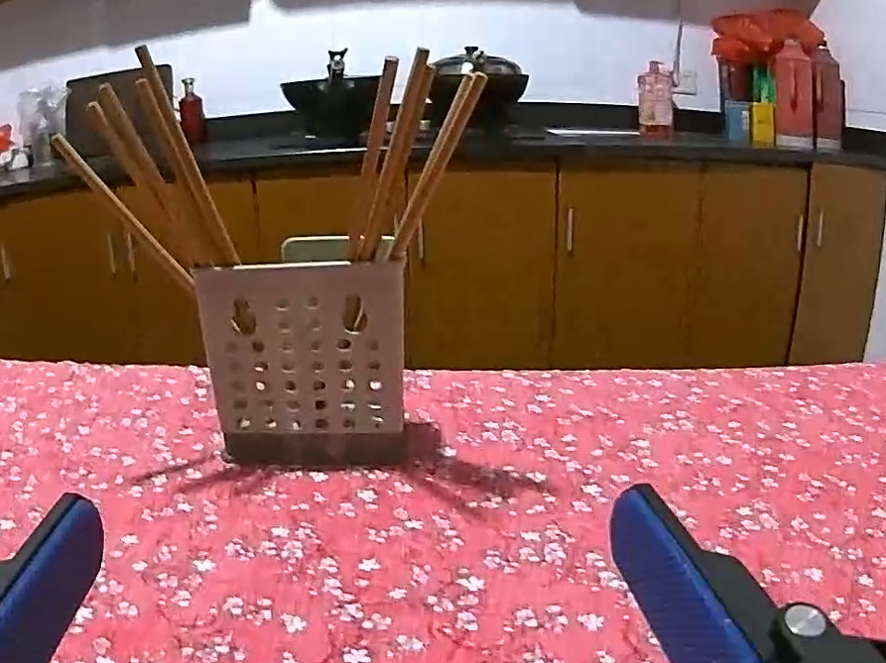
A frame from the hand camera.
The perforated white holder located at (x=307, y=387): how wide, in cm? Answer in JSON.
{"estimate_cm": 12.6}

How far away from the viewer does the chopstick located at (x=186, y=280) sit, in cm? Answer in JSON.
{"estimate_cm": 38.3}

